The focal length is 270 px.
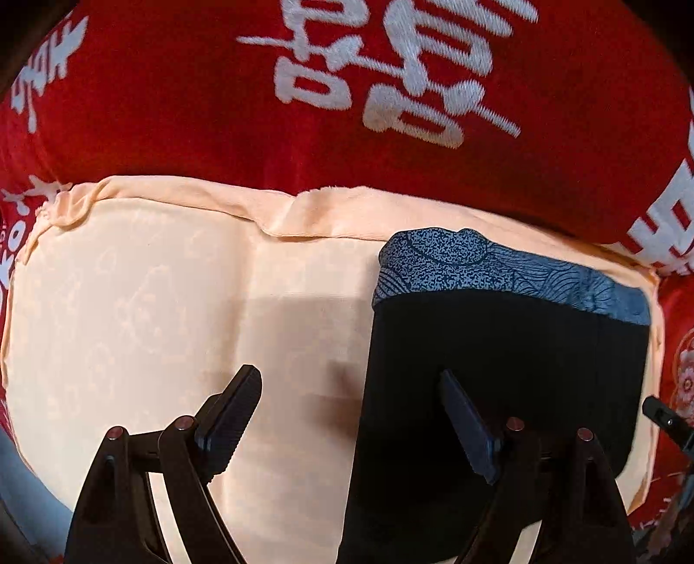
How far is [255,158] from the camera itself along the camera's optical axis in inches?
6.99

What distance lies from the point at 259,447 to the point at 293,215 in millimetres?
190

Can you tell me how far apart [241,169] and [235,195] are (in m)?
0.02

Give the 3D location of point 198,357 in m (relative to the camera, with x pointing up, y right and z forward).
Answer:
(-0.053, -0.126, 0.195)

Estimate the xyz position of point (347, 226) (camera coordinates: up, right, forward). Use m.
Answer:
(0.053, -0.001, 0.206)

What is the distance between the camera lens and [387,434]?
11.1cm

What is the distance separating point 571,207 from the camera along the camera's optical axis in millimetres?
161

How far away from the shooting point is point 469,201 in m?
0.20

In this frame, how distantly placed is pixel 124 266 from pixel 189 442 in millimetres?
219

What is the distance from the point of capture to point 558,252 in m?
0.21

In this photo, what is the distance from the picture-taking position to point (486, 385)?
4.49 inches

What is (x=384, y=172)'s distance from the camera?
0.605 feet

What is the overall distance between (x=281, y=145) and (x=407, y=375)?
0.556 feet

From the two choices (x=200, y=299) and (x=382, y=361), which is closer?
(x=382, y=361)

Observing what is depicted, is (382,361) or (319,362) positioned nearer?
(382,361)

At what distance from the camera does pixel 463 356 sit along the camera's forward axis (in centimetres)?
12.0

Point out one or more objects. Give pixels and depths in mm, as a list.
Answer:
- blue-grey patterned waistband (502,272): 135 mm
